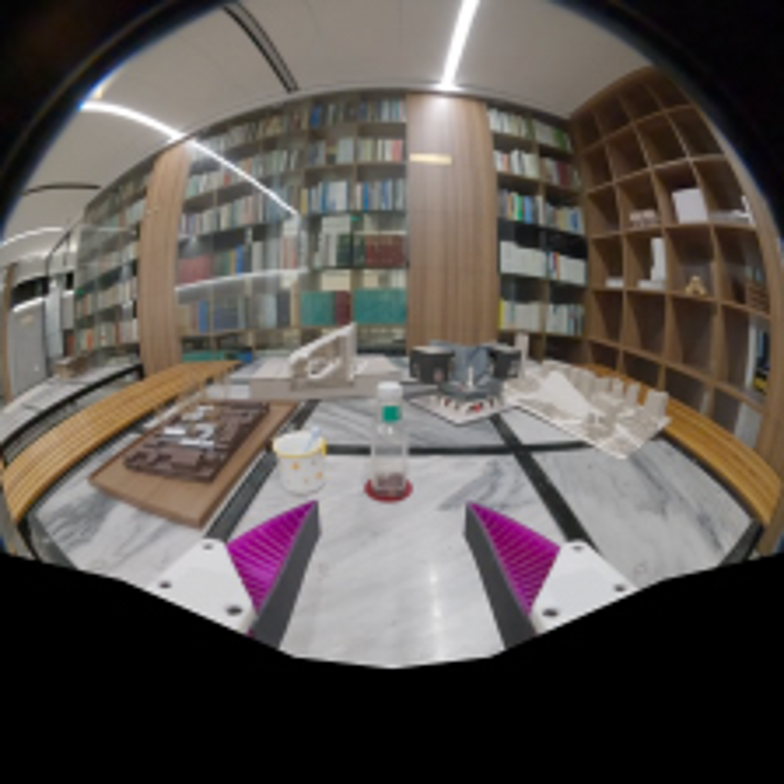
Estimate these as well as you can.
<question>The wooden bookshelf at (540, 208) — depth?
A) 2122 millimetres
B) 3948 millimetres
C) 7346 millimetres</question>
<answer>A</answer>
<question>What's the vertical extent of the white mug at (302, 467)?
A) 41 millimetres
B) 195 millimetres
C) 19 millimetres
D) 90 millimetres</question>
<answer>D</answer>
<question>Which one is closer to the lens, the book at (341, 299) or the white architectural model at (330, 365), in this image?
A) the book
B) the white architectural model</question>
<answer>B</answer>
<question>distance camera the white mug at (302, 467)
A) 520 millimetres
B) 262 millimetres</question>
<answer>A</answer>
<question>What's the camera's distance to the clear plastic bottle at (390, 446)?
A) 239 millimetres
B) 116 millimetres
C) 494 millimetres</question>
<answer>C</answer>
